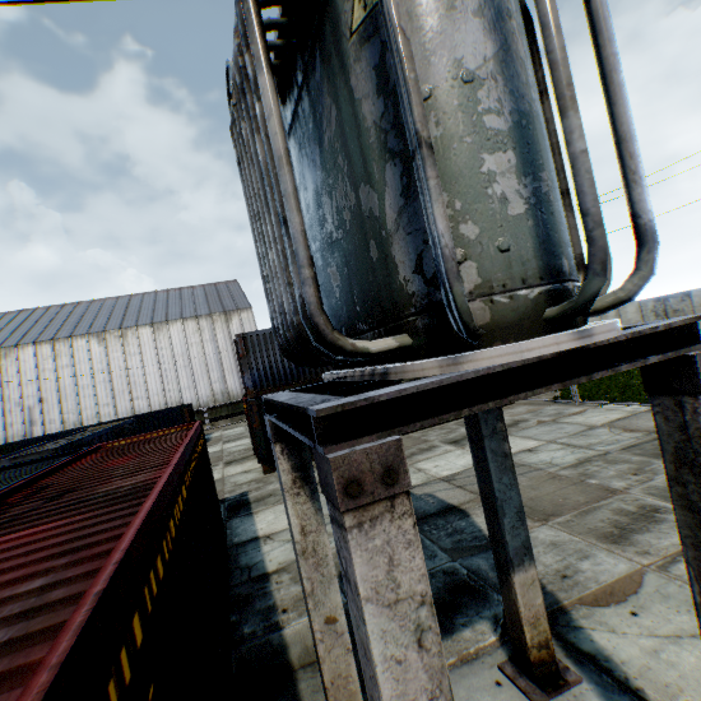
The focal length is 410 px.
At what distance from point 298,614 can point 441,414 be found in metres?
6.13

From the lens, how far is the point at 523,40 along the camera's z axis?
7.91 ft

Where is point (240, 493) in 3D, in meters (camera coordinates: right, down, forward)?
(-3.87, 5.02, 14.07)

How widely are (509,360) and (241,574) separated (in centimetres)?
823

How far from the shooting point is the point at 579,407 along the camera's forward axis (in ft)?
54.0

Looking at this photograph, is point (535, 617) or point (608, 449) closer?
point (535, 617)

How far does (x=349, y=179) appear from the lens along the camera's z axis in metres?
2.80

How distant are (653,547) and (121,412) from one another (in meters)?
40.7

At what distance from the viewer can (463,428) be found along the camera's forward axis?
1688cm

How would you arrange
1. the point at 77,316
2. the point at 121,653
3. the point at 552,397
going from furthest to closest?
the point at 77,316 → the point at 552,397 → the point at 121,653

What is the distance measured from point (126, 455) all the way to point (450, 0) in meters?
8.38

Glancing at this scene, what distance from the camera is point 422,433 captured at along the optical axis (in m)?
17.5

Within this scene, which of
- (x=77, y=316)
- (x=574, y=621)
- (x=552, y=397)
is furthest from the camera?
(x=77, y=316)

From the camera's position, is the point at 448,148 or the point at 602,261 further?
the point at 448,148

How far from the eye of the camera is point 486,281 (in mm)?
2128

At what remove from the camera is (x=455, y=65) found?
6.98 ft

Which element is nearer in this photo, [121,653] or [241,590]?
[121,653]

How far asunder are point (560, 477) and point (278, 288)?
9435 millimetres

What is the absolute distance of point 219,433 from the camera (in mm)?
32791

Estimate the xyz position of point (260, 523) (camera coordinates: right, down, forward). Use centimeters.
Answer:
(-243, 466, 1083)

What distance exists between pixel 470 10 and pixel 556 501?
29.2ft

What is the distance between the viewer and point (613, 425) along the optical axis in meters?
13.1

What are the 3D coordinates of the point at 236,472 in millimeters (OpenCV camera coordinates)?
(-4995, 5330, 17584)
